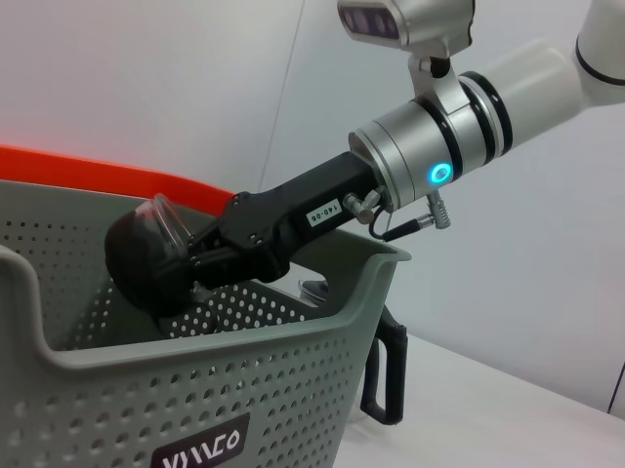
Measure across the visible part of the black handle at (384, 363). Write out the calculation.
Actual size ≈ 10.3 cm
Endpoints: (380, 423), (389, 311)
Size in pixels = sqrt((389 - 380)^2 + (423 - 311)^2) = 112 px
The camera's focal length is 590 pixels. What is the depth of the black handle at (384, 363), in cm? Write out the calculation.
Distance = focal length * actual size / size in pixels = 590 * 10.3 / 112 = 54.3 cm
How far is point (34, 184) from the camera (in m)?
0.425
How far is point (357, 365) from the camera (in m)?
0.377
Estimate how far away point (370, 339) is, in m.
0.384
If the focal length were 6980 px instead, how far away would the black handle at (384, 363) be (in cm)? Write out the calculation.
Distance = focal length * actual size / size in pixels = 6980 * 10.3 / 112 = 641.9 cm
